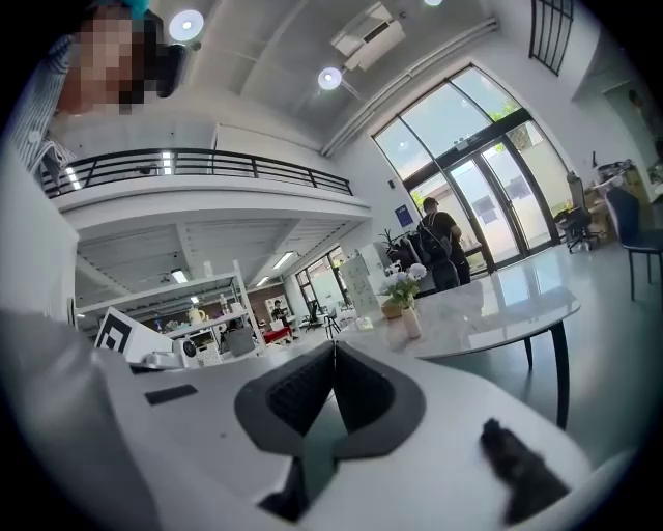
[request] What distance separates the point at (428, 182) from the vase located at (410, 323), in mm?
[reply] 3845 mm or so.
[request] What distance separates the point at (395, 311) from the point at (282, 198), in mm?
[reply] 2260 mm or so.
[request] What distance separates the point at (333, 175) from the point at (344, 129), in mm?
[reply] 1406 mm or so.
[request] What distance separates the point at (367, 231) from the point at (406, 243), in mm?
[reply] 1271 mm or so.
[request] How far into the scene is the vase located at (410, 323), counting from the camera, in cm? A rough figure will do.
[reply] It's about 57 cm away.
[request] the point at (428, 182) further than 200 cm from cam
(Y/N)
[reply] Y.
